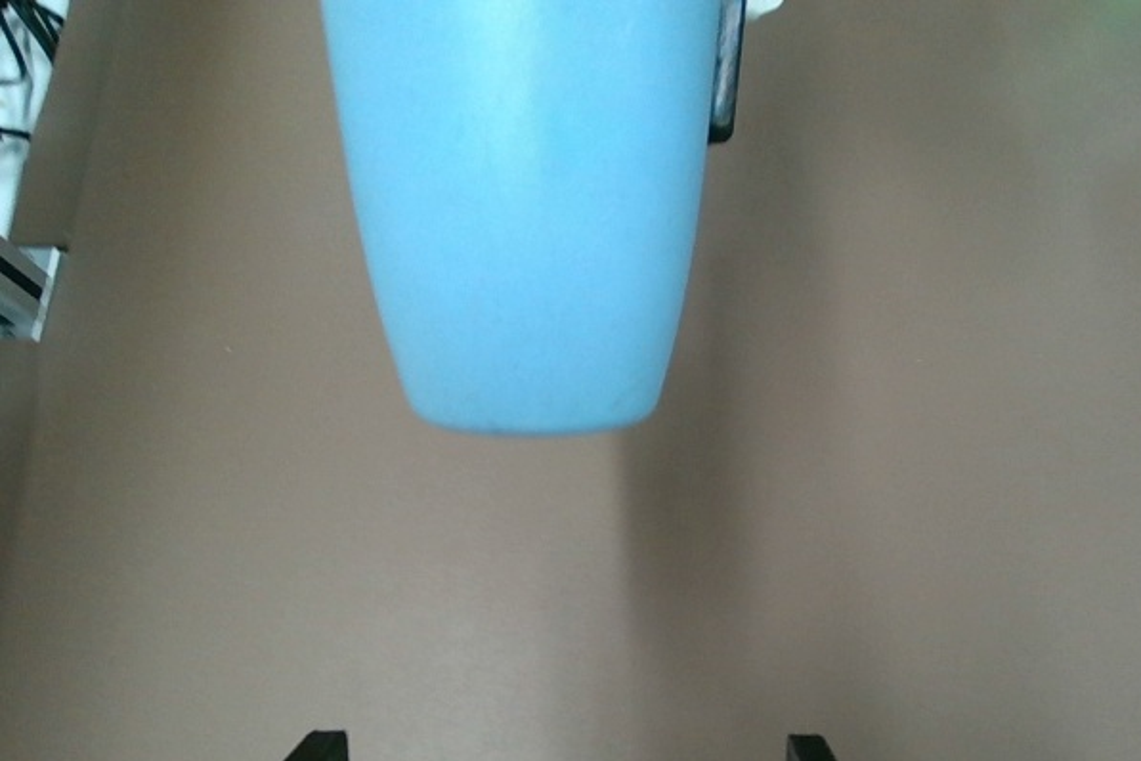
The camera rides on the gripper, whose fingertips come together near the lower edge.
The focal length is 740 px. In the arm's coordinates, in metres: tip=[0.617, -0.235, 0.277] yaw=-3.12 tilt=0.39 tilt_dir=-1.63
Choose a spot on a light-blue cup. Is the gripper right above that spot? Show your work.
Light-blue cup: pixel (524, 134)
Going straight down, the gripper lands at: (588, 716)
Error right in the image ≈ -0.007 m
Error up in the image ≈ 0.118 m
Image right, in the arm's axes = (cos(yaw), sin(yaw)) = (cos(-3.12), sin(-3.12)) = (-1.000, -0.022)
Image up, in the arm's axes = (-sin(yaw), cos(yaw)) = (0.022, -1.000)
Move = error right · image right + error up · image up = -0.007 · (-1.000, -0.022) + 0.118 · (0.022, -1.000) = (0.010, -0.118) m
Goal = tip + move = (0.617, -0.235) + (0.010, -0.118) = (0.627, -0.353) m
Length of the move = √(0.010² + (-0.118)²) = 0.118 m
Lined up (within 0.02 m)? 0.118 ≥ 0.02, so no
